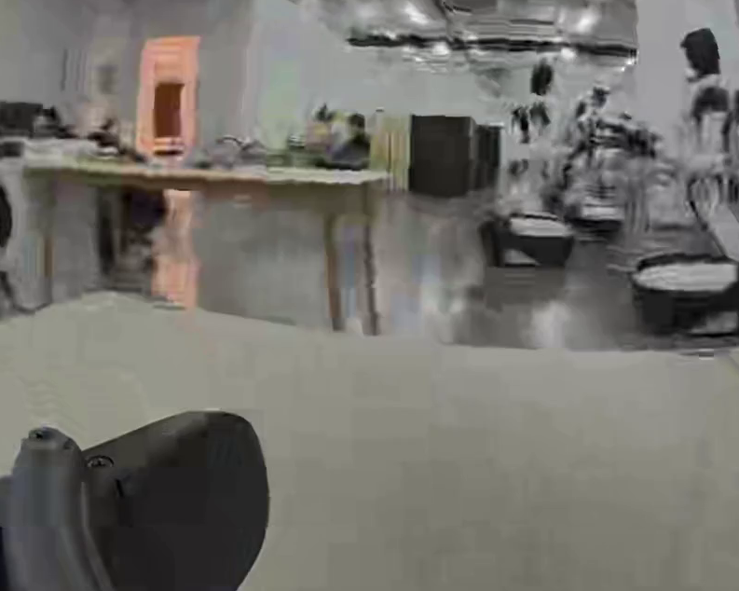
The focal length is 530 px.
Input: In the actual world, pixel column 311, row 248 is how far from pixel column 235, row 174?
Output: About 265 cm.
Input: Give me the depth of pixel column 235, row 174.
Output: About 217 cm.
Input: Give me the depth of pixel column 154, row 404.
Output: About 86 cm.
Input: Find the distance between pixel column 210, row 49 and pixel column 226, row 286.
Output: About 490 cm.
